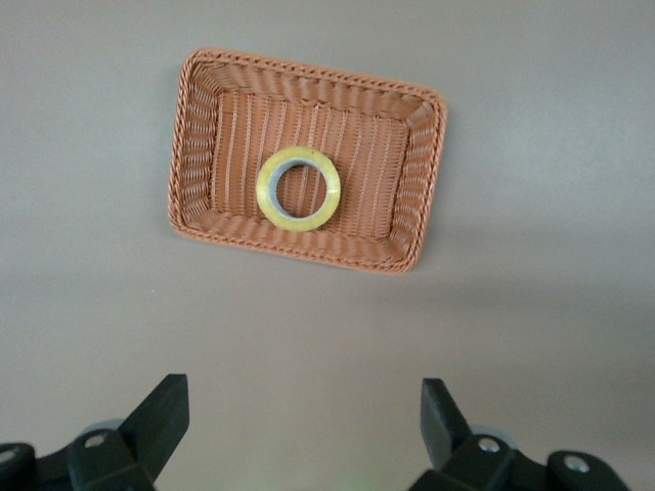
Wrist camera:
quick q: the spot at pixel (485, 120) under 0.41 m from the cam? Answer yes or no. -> No
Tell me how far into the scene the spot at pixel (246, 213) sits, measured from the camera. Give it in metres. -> 0.589 m.
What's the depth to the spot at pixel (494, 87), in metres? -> Estimated at 0.550 m.
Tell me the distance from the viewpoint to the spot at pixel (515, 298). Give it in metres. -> That's 0.600 m.
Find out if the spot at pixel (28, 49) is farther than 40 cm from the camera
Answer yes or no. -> Yes
